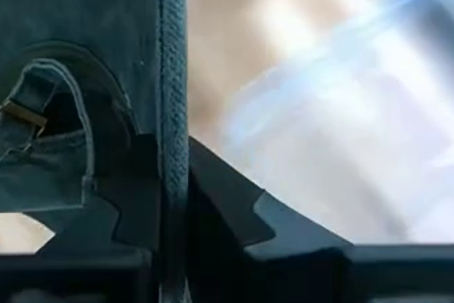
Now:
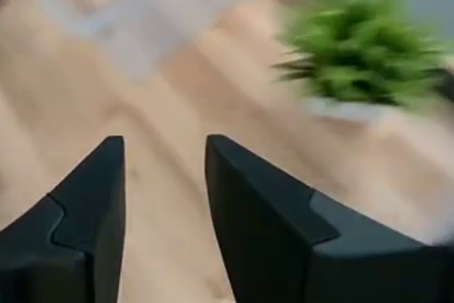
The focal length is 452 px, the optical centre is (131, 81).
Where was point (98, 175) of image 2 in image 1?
on the gripper
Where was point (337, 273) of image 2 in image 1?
on the gripper
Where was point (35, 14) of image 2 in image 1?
out of view
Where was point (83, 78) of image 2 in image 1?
out of view
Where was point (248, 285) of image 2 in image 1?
on the gripper
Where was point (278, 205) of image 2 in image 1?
on the gripper
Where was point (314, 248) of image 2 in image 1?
on the gripper
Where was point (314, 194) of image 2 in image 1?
on the gripper
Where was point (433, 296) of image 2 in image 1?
on the gripper
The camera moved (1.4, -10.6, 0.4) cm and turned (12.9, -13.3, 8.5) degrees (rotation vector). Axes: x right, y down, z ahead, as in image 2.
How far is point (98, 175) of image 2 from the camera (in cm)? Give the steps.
In image 1: it moves with the camera, so can't triangulate
Depth: about 8.3 cm
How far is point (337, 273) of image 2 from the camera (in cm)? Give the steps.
In image 1: it moves with the camera, so can't triangulate
Depth: about 5.5 cm
